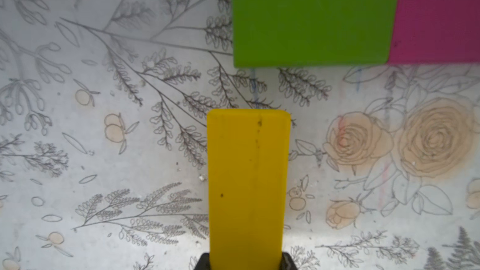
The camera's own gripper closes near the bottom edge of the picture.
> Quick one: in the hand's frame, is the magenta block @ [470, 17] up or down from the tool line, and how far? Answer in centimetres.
up by 9.4 centimetres
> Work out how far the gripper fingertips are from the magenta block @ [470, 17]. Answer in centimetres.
approx. 12.8 centimetres
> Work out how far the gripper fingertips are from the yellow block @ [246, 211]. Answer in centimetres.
approx. 3.3 centimetres
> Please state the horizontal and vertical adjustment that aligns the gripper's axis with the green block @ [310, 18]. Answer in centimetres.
right by 2.3 centimetres, up by 9.3 centimetres
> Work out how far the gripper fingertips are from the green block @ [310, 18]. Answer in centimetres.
approx. 9.9 centimetres
